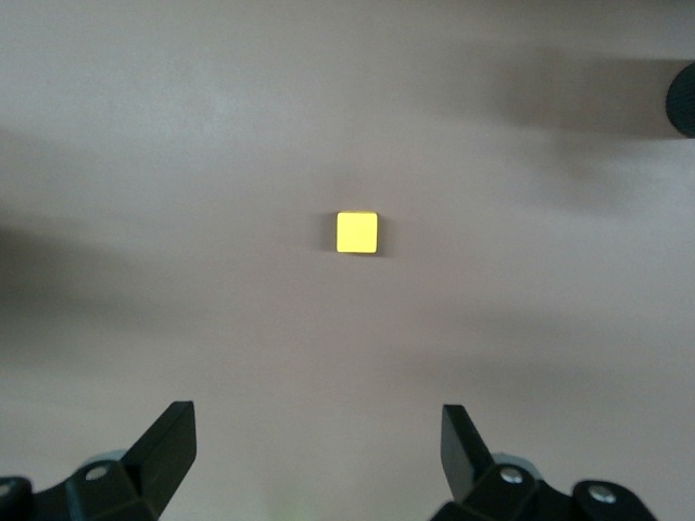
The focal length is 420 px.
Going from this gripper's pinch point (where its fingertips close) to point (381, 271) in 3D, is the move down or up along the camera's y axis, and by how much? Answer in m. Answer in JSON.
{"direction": "up", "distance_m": 0.046}

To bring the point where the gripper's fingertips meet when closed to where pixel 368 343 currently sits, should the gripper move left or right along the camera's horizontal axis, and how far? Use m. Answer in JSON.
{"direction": "right", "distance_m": 0.037}

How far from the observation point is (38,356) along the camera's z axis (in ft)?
2.044

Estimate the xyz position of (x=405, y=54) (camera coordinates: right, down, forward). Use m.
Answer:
(0.070, -0.263, 0.529)

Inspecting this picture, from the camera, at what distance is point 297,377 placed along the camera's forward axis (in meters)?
0.612

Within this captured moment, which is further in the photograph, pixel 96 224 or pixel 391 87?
pixel 96 224

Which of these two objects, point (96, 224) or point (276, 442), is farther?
point (276, 442)

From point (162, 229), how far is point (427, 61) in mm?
419

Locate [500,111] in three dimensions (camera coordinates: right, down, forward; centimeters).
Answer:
(19.2, -19.4, 53.7)

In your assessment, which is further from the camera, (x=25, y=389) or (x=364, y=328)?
(x=25, y=389)

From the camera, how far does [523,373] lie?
0.597 m

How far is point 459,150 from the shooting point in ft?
1.796

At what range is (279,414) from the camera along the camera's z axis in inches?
24.56

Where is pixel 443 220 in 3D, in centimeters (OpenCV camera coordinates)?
(12.5, -5.5, 56.5)

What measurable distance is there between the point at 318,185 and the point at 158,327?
312mm

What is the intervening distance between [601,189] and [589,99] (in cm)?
11.6

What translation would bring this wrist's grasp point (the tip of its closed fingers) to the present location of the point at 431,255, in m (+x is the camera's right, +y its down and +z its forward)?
(0.122, -0.069, 0.410)

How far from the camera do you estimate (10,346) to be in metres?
0.622

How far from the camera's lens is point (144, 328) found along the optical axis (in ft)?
1.996

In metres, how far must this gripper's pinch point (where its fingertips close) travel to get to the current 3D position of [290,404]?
0.487

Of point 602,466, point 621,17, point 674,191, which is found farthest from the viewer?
point 602,466

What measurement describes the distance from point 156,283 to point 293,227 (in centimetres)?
21.4

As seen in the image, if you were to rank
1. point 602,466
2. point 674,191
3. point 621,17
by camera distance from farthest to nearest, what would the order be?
1. point 602,466
2. point 674,191
3. point 621,17

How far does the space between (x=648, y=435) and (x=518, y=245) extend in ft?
1.137

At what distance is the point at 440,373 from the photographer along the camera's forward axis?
0.602 meters

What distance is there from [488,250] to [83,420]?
0.656m

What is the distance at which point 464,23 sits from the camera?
0.520m
